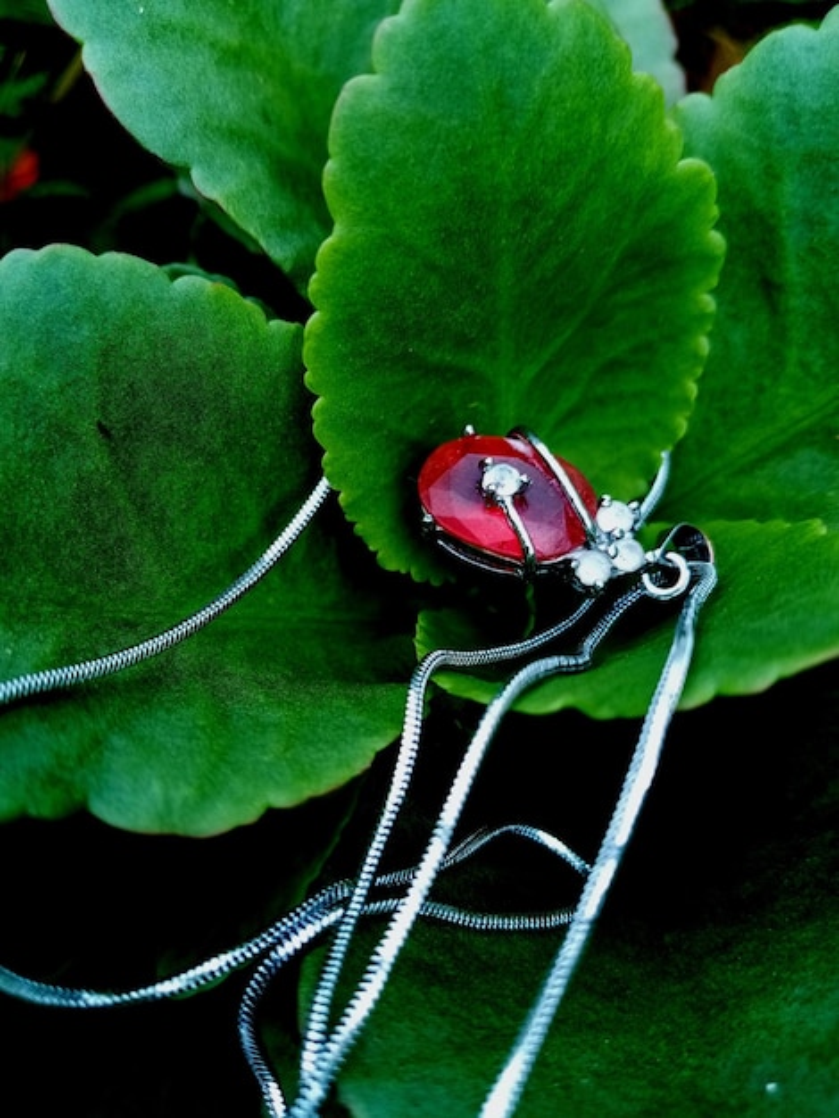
Q1. Need depth of the oval red stone from the camera. Use cm. Answer in JSON.
A1. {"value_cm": 16.9}

Q2. How big is the oval red stone along its longest side in cm? Answer in JSON.
A2. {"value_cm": 1.5}

Q3. The oval red stone: how wide in cm? Answer in JSON.
A3. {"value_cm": 1.1}

